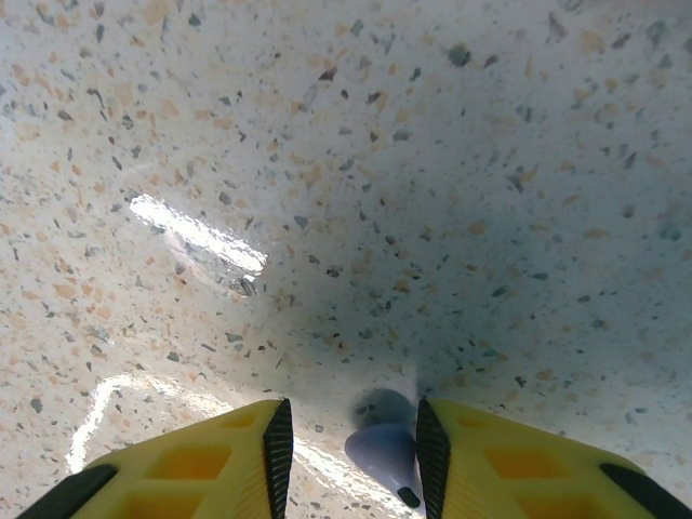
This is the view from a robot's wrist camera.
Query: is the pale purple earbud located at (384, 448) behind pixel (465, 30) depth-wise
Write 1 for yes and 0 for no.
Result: 1
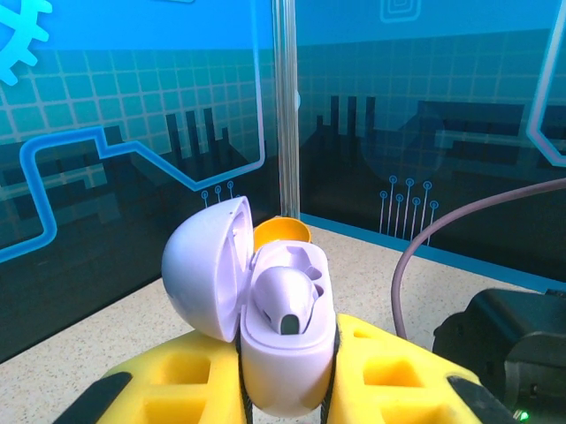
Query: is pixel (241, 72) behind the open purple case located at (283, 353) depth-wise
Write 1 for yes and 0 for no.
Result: 1
